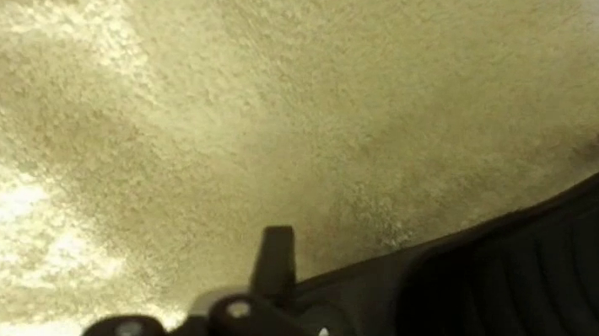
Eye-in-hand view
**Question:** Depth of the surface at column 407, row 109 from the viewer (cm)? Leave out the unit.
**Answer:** 25.1

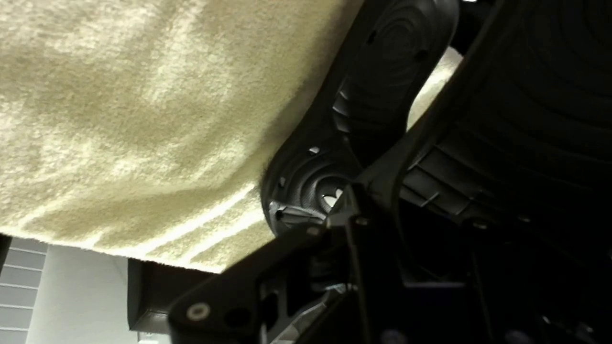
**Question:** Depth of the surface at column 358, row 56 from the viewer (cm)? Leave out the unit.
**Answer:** 28.9

